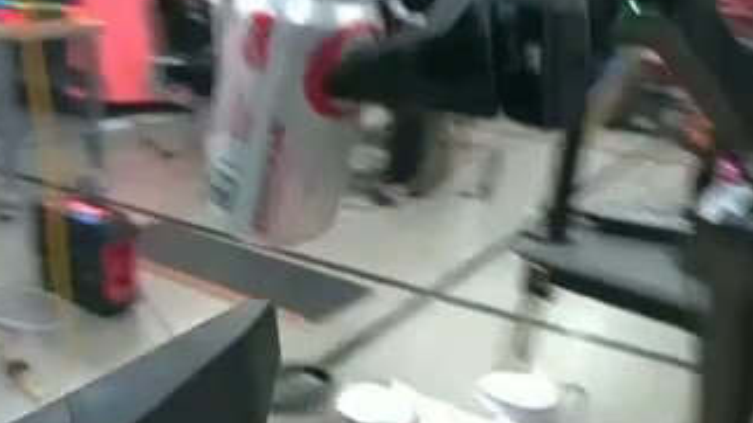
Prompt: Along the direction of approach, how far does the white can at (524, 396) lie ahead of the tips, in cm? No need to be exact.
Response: About 35 cm, forward only.

